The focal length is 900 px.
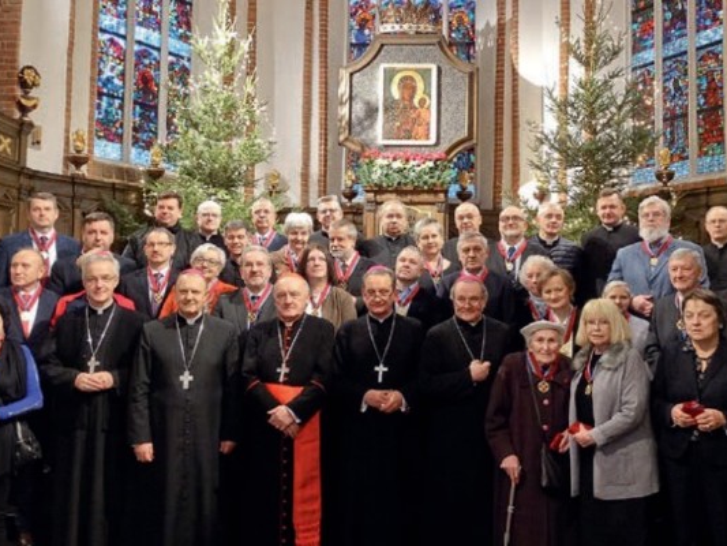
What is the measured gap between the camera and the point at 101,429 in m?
4.71

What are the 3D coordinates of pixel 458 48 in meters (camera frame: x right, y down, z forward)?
(1.62, -3.80, 15.18)

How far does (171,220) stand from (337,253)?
1170 millimetres

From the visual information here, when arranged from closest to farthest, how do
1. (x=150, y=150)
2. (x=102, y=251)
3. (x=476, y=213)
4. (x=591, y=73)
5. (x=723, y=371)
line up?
(x=723, y=371) → (x=102, y=251) → (x=476, y=213) → (x=591, y=73) → (x=150, y=150)

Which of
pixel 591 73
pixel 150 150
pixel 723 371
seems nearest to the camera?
pixel 723 371

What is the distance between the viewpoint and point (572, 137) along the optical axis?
35.5 ft

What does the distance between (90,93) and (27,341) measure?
874 cm

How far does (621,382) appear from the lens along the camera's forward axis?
13.8 feet

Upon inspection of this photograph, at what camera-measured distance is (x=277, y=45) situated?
1513cm

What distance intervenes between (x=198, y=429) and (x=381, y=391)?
97 centimetres

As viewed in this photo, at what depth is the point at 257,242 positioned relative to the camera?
6.97m

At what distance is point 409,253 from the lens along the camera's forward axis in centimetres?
540

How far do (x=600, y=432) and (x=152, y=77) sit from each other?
11.5m

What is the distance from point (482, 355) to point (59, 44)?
31.0 ft

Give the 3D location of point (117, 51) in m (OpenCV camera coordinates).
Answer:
(-3.69, -3.33, 13.61)

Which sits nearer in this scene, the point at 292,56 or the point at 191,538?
the point at 191,538

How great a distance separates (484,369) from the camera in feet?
15.2

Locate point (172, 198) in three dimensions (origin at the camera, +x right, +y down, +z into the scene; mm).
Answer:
(-1313, -512, 6219)

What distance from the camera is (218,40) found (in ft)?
38.1

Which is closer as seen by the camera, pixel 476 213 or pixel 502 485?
pixel 502 485

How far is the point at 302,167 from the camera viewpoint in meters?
14.8

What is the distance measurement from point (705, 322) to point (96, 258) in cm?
314

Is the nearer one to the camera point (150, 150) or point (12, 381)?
point (12, 381)
